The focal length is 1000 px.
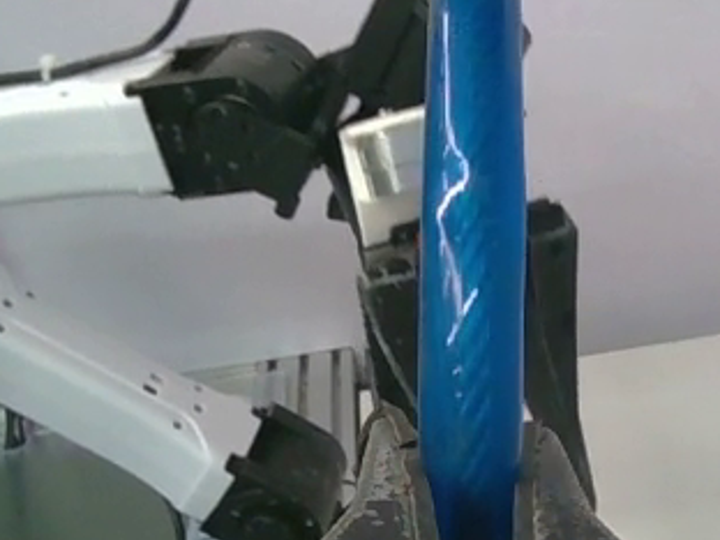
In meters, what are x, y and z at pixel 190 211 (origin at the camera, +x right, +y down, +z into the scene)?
(-0.141, -0.049, 0.882)

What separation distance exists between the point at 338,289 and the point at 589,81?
29.1 centimetres

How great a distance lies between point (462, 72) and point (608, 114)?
0.761m

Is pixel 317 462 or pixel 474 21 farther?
pixel 317 462

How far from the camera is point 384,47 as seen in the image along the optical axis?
1.444ft

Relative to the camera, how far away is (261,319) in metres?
0.936

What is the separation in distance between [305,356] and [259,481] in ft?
1.216

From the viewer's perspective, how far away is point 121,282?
3.006 ft

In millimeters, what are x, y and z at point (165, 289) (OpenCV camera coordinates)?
(-170, 19, 921)

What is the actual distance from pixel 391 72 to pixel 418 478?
1.136ft

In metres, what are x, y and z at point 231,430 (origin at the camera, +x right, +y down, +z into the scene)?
(-0.073, 0.095, 0.597)

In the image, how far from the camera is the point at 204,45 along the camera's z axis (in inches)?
19.28

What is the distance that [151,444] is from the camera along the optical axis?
587 millimetres

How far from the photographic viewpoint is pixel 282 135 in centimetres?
45.0

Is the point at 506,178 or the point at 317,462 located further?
the point at 317,462

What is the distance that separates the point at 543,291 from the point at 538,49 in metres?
0.453

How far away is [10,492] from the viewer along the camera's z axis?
0.850m

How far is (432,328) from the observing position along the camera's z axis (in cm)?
11.0

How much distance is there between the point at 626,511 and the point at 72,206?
52.0cm

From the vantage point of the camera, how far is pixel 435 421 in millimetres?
110
